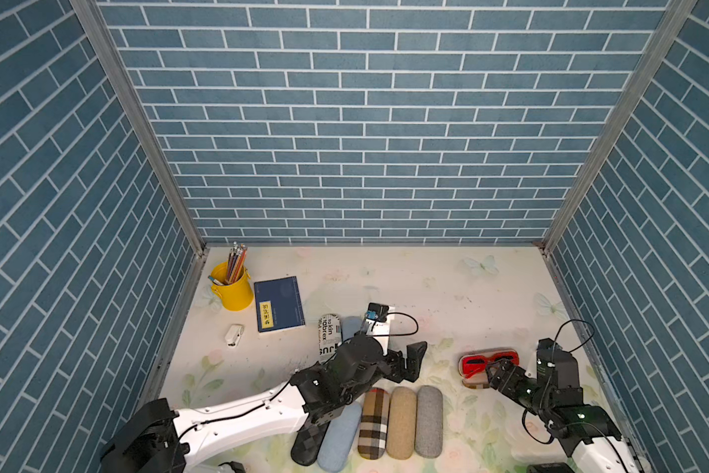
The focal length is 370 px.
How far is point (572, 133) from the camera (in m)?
0.97
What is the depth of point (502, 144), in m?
0.99
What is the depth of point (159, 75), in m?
0.85
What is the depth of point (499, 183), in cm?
108.7
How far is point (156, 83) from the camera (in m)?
0.87
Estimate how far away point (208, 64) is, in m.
0.83
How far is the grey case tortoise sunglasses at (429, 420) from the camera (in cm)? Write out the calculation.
Edges: (429, 385), (429, 456)
Physical span ~ 15.7 cm
Span in pixels = 456 - 385 = 71 px
Depth = focal length * physical span / span in pixels = 370 * 15.7 / 71 = 81.8 cm
